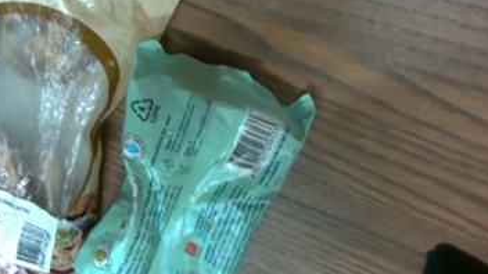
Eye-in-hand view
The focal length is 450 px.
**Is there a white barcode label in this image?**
Yes

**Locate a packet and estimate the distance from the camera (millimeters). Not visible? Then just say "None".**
column 196, row 193, 194 mm

